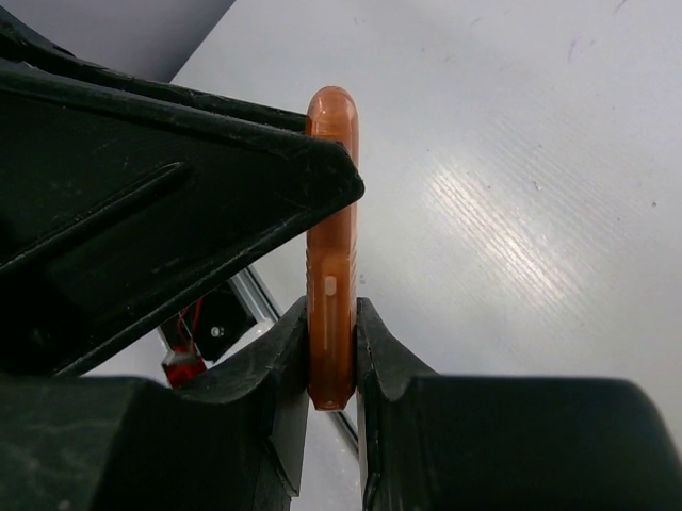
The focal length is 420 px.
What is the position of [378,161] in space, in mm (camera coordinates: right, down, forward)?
(26, -84, 386)

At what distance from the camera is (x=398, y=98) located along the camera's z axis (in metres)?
0.39

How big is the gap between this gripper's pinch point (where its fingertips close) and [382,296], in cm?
21.5

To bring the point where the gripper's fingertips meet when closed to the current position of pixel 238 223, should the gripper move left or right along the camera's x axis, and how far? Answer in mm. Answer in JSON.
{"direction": "left", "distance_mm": 17}

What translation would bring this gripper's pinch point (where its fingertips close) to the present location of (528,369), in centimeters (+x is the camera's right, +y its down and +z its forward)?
(13.4, 6.6, 15.1)

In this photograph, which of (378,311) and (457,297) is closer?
(457,297)

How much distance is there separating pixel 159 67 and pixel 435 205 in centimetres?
45.3

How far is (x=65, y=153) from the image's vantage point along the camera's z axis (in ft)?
0.26

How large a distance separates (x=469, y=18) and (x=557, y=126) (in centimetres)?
13.4

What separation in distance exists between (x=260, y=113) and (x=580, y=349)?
0.908 ft

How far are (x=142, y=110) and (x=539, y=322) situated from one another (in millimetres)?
296

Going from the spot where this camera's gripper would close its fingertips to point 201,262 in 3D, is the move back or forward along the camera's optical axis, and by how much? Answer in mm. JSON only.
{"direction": "back", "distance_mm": 62}

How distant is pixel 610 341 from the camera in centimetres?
28.1

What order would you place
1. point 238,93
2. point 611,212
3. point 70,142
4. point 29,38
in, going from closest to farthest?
1. point 70,142
2. point 29,38
3. point 611,212
4. point 238,93

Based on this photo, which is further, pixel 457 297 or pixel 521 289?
pixel 457 297

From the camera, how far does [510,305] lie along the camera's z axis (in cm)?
31.3

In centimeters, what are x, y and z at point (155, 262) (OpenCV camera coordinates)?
(-4.0, 0.2, 8.5)

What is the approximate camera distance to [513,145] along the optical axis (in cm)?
33.4

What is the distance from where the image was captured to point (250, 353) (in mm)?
92

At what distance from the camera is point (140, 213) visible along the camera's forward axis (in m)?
0.08

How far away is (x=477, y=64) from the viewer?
360mm

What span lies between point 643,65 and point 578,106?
4.9 cm

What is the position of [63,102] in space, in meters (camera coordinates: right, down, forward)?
(-0.052, -0.027, 0.075)

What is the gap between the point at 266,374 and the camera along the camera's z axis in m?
0.08

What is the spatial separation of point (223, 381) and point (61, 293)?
1.57 inches

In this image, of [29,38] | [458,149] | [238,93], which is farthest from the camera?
[238,93]

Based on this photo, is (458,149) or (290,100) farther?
(290,100)
